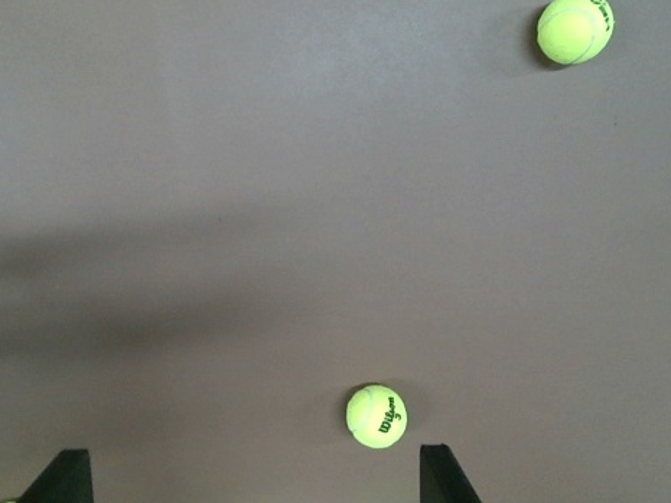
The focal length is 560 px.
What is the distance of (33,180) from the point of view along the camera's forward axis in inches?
22.84

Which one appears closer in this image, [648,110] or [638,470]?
[648,110]

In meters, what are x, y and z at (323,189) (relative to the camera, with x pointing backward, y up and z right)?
(-0.611, 0.068, -0.014)

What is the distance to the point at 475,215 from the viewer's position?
633 millimetres

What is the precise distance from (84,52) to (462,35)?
39.1 cm

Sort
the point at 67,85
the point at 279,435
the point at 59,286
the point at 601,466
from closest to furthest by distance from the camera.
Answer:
the point at 67,85, the point at 59,286, the point at 279,435, the point at 601,466

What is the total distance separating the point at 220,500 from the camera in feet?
2.264

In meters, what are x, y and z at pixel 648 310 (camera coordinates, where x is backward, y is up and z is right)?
(-0.678, -0.069, 0.365)

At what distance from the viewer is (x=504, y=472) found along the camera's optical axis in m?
0.714

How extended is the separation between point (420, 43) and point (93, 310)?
46.3 cm

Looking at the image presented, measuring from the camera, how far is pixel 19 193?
0.582m

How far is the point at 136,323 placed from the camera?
2.059 feet

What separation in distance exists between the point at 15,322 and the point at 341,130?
43.0 centimetres

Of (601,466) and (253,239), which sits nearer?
(253,239)

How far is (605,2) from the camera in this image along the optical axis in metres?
0.548

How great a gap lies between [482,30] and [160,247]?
0.412 metres

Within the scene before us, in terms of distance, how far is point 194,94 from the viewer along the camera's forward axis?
0.575 metres

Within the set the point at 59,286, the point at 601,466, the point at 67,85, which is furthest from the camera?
the point at 601,466

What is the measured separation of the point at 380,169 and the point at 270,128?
0.413ft

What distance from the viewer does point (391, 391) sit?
2.122ft

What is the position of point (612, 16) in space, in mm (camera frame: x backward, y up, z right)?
(-554, 226, 265)

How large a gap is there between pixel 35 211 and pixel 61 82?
14.2 centimetres
